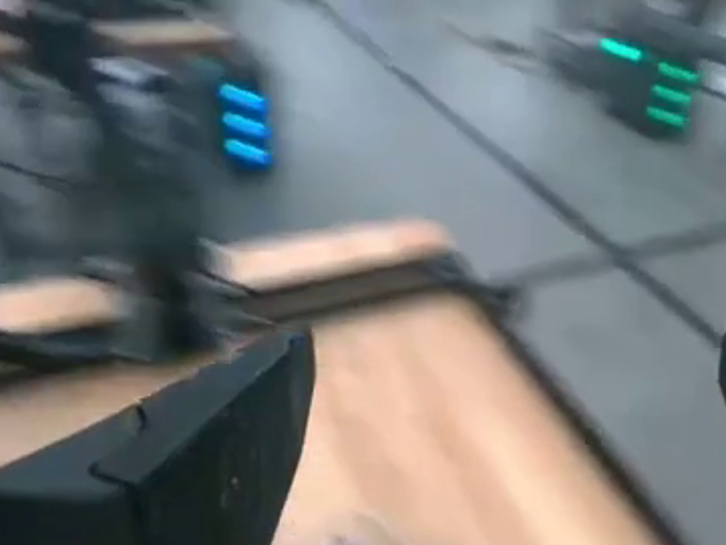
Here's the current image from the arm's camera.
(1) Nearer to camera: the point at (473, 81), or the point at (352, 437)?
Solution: point at (352, 437)
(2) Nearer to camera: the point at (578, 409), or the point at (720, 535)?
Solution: point at (578, 409)
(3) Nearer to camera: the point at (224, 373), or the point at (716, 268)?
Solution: point at (224, 373)
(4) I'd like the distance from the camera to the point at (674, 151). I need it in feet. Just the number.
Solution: 10.4
